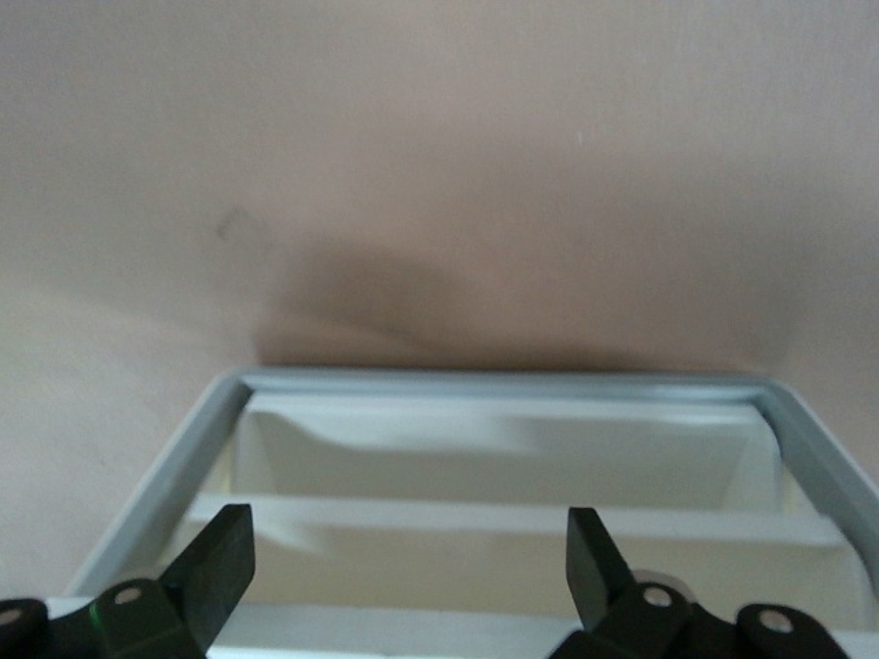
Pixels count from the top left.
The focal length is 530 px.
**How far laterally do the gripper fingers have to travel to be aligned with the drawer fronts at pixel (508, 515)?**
3.5 centimeters to the right.

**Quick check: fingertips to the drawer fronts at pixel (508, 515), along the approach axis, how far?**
4.0 centimeters.

